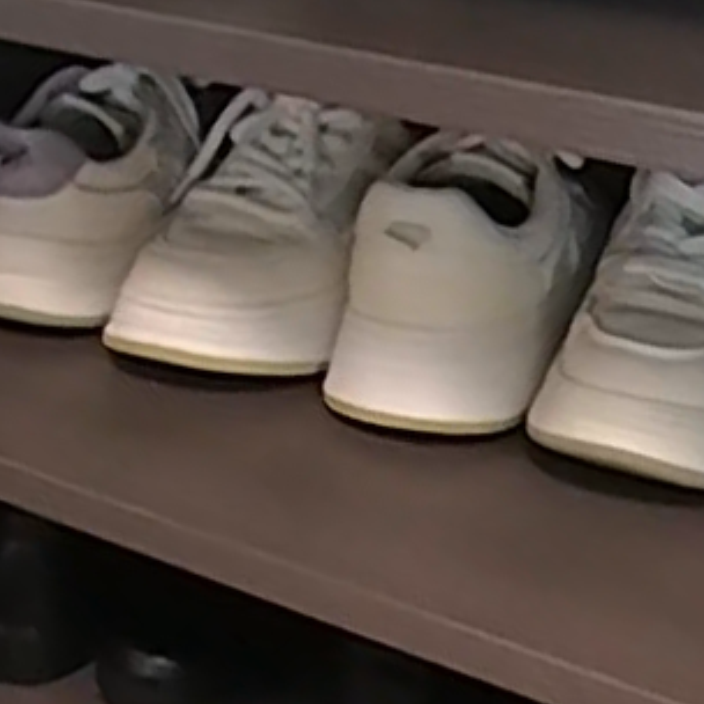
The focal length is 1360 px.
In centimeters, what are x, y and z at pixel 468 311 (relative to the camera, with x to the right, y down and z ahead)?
(4.8, -1.7, 56.0)

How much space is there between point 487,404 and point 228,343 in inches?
4.59

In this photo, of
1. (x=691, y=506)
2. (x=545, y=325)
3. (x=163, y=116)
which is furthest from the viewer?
(x=163, y=116)

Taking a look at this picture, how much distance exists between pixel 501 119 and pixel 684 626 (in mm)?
223

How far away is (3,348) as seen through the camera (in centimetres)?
65.5

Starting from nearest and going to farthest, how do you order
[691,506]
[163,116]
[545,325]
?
1. [691,506]
2. [545,325]
3. [163,116]

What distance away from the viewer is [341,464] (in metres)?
0.585

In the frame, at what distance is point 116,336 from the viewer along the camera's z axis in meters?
0.605

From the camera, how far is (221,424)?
608mm

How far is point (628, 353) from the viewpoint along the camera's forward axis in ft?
1.700

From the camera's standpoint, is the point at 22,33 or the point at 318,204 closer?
the point at 22,33

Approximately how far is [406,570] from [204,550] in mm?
87

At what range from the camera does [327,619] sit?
1.617 feet

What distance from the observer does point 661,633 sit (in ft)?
1.687

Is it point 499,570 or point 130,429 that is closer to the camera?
point 499,570

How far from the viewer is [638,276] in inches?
22.35

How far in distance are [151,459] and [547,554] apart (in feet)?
0.588

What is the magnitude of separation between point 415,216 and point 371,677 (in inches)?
8.33

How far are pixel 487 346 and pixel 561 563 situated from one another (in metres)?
0.093

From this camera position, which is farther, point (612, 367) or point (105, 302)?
point (105, 302)

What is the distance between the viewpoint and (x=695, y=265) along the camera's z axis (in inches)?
22.37

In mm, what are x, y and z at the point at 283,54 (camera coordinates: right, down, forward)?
(-21, -91, 412)

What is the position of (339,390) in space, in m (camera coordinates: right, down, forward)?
(-0.005, 0.016, 0.592)
